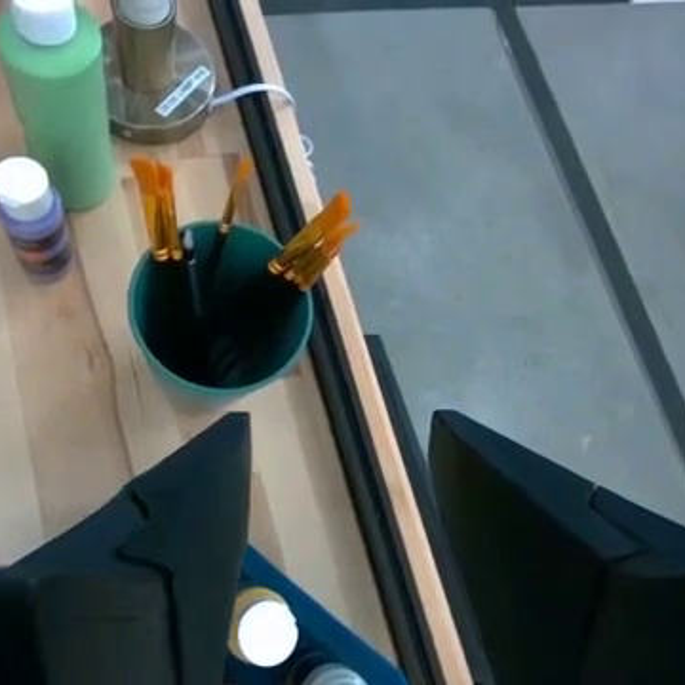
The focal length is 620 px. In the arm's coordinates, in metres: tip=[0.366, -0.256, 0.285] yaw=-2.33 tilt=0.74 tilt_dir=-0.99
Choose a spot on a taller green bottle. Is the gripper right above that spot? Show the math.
Taller green bottle: pixel (46, 31)
Going straight down, the gripper lands at: (217, 536)
Offset right in the picture ≈ -0.101 m
Offset up in the picture ≈ 0.211 m
Picture right, in the arm's axes = (cos(yaw), sin(yaw)) = (cos(-2.33), sin(-2.33)) = (-0.688, -0.725)
Picture up, in the arm's axes = (-sin(yaw), cos(yaw)) = (0.725, -0.688)
Move = offset right · picture right + offset up · picture up = -0.101 · (-0.688, -0.725) + 0.211 · (0.725, -0.688) = (0.222, -0.072) m
New position = tip + move = (0.366, -0.256) + (0.222, -0.072) = (0.588, -0.328) m
Length of the move = √(0.222² + (-0.072)²) = 0.233 m
Lined up (within 0.02 m)? 0.233 ≥ 0.02, so no
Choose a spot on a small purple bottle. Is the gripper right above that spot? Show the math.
Small purple bottle: pixel (25, 196)
Going straight down, the gripper lands at: (217, 536)
Offset right in the picture ≈ -0.112 m
Offset up in the picture ≈ 0.156 m
Picture right, in the arm's axes = (cos(yaw), sin(yaw)) = (cos(-2.33), sin(-2.33)) = (-0.688, -0.725)
Picture up, in the arm's axes = (-sin(yaw), cos(yaw)) = (0.725, -0.688)
Move = offset right · picture right + offset up · picture up = -0.112 · (-0.688, -0.725) + 0.156 · (0.725, -0.688) = (0.190, -0.026) m
New position = tip + move = (0.366, -0.256) + (0.190, -0.026) = (0.556, -0.282) m
Length of the move = √(0.190² + (-0.026)²) = 0.192 m
Lined up (within 0.02 m)? 0.192 ≥ 0.02, so no
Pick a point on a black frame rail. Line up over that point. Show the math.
Black frame rail: pixel (398, 598)
Going straight down, the gripper lands at: (217, 536)
Offset right in the picture ≈ 0.109 m
Offset up in the picture ≈ -0.035 m
Picture right, in the arm's axes = (cos(yaw), sin(yaw)) = (cos(-2.33), sin(-2.33)) = (-0.688, -0.725)
Picture up, in the arm's axes = (-sin(yaw), cos(yaw)) = (0.725, -0.688)
Move = offset right · picture right + offset up · picture up = 0.109 · (-0.688, -0.725) + (-0.035) · (0.725, -0.688) = (-0.100, -0.055) m
New position = tip + move = (0.366, -0.256) + (-0.100, -0.055) = (0.266, -0.311) m
Length of the move = √((-0.100)² + (-0.055)²) = 0.114 m
Lined up before moving (within 0.02 m)? 0.114 ≥ 0.02, so no
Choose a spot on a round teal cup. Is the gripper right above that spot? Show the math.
Round teal cup: pixel (254, 248)
Going straight down, the gripper lands at: (217, 536)
Offset right in the picture ≈ 0.002 m
Offset up in the picture ≈ 0.132 m
Picture right, in the arm's axes = (cos(yaw), sin(yaw)) = (cos(-2.33), sin(-2.33)) = (-0.688, -0.725)
Picture up, in the arm's axes = (-sin(yaw), cos(yaw)) = (0.725, -0.688)
Move = offset right · picture right + offset up · picture up = 0.002 · (-0.688, -0.725) + 0.132 · (0.725, -0.688) = (0.094, -0.092) m
New position = tip + move = (0.366, -0.256) + (0.094, -0.092) = (0.460, -0.348) m
Length of the move = √(0.094² + (-0.092)²) = 0.132 m
Lined up (within 0.02 m)? 0.132 ≥ 0.02, so no
